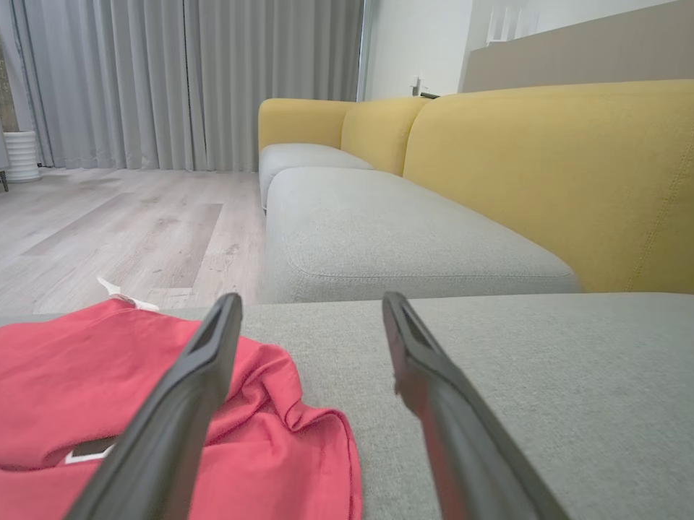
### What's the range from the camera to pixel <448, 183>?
1.268m

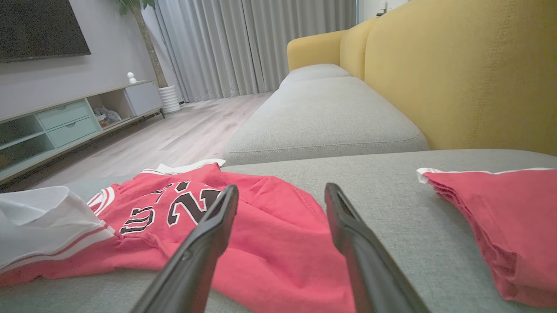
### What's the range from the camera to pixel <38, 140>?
1.621m

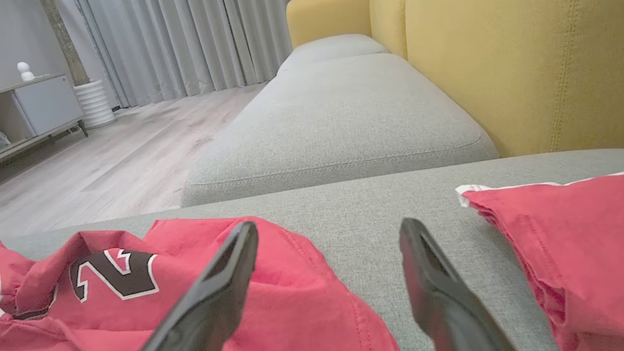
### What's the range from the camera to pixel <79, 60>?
3.064m

